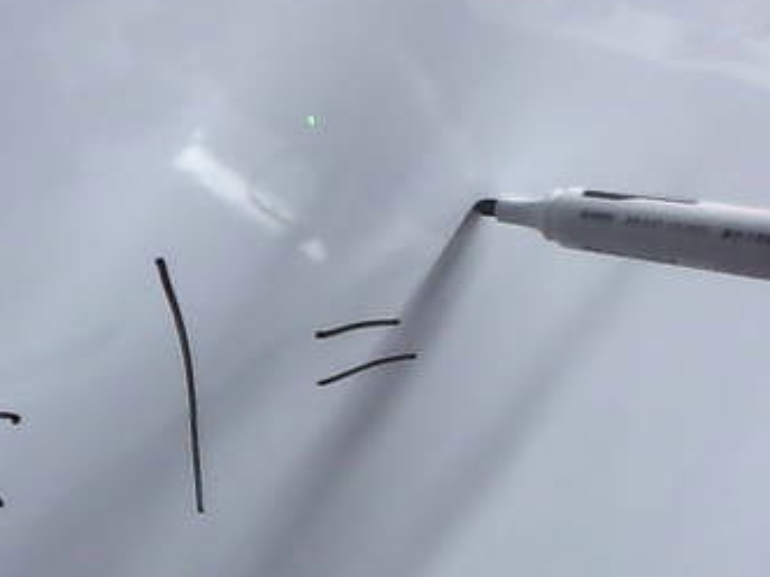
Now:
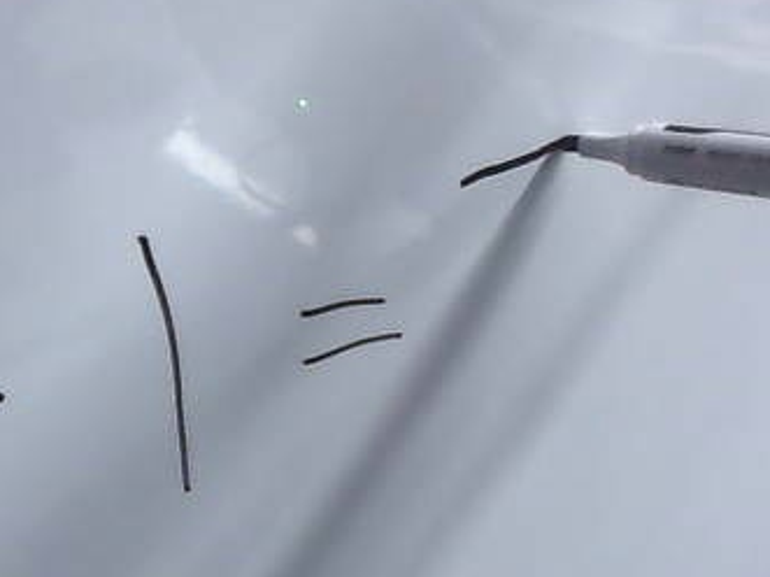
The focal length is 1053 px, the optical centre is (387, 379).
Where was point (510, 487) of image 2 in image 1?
[522, 505]
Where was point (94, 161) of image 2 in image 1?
[109, 182]
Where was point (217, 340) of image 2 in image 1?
[230, 360]
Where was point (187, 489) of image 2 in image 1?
[200, 511]
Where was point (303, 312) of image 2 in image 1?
[319, 334]
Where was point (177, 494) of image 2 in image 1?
[190, 516]
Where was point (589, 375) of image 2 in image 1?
[601, 393]
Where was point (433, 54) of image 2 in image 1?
[447, 74]
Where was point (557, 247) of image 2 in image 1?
[569, 266]
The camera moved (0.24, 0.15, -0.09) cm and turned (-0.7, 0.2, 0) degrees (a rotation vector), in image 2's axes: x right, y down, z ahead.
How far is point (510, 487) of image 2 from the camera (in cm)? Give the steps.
Same point in image 1: (522, 505)
Lens distortion: small
Corrected for the turn = (522, 505) rotated by (0.7, -0.2, 0) degrees = (518, 492)
Disparity in x = 518 - 510 = 8 px, too small to triangulate
Estimated depth ≈ 34.4 cm
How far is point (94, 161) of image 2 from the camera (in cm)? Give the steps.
Same point in image 1: (109, 182)
Lens distortion: small
Corrected for the turn = (109, 182) rotated by (0.7, -0.2, 0) degrees = (104, 168)
Disparity in x = 104 - 94 = 10 px
Pixels from centre = 104 - 387 = -283 px
Depth = (focal length · move right - pixels from centre · move ahead) / disparity = (1053 · 0.24 - (-283) · (-0.09)) / 10 = (252.72 - 25.47) / 10 = 227.25 / 10 = 22.7 cm
